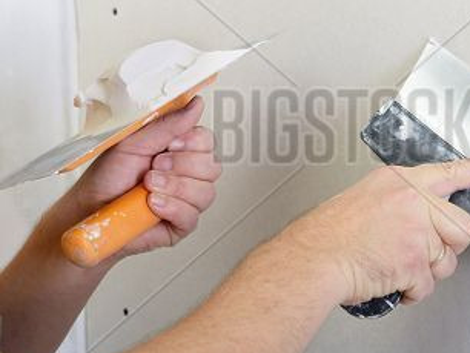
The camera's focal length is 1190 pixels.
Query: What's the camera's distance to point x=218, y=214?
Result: Estimated at 1257 mm.
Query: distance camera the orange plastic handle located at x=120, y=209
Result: 1029 mm or so.
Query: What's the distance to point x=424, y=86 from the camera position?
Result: Estimated at 994 mm.
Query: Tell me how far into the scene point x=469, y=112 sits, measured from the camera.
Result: It's about 977 mm away.
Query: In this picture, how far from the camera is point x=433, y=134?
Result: I'd estimate 990 mm.
